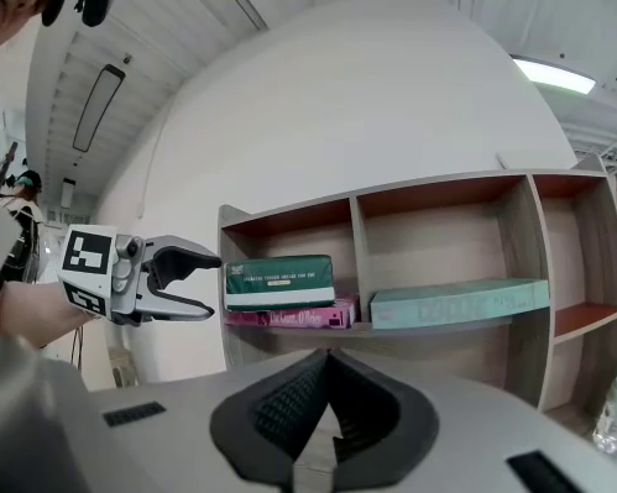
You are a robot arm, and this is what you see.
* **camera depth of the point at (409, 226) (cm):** 37.0
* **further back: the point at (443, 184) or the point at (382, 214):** point at (382, 214)
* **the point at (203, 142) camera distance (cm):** 78.3
